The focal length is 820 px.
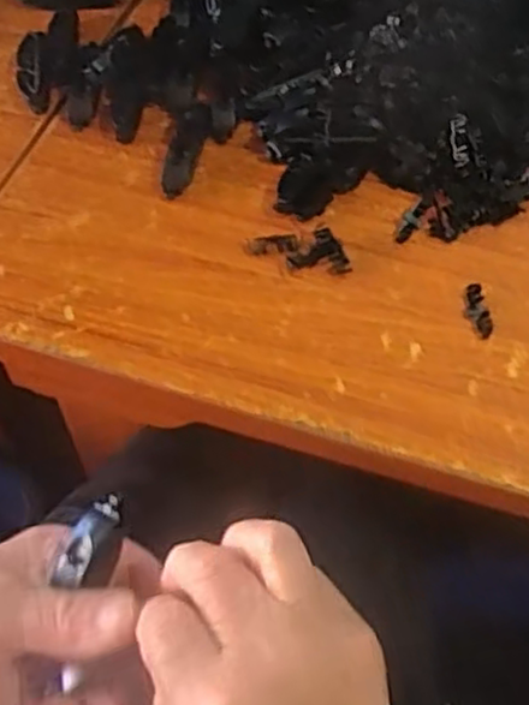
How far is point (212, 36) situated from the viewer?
55.8 cm

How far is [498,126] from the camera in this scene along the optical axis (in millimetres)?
516

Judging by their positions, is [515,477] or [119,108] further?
[119,108]

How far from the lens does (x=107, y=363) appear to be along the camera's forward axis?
0.469 metres

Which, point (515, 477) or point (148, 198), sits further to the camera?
point (148, 198)

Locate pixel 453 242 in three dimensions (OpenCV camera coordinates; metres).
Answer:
(0.119, -0.069, 0.507)

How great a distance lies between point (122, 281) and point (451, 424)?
20.4 centimetres

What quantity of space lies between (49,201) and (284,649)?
1.024 ft

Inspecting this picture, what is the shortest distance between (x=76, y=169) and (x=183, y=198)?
7.4 centimetres

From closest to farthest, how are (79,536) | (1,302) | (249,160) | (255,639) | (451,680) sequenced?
(255,639) < (79,536) < (1,302) < (249,160) < (451,680)

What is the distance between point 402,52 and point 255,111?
109 mm

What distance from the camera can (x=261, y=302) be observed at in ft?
1.593

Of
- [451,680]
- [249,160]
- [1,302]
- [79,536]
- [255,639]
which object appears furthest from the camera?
[451,680]

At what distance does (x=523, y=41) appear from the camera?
52.4 centimetres

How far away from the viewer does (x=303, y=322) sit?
1.573 ft

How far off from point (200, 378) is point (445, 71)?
0.842ft

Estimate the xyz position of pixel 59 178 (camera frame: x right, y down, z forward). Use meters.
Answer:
(-0.132, -0.113, 0.529)

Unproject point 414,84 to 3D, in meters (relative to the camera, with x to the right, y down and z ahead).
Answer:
(0.099, -0.176, 0.516)

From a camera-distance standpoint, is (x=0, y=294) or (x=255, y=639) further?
(x=0, y=294)

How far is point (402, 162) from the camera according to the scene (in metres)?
0.520

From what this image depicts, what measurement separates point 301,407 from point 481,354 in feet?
0.353

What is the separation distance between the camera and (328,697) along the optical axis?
1.033 ft

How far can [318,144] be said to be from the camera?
0.516 metres
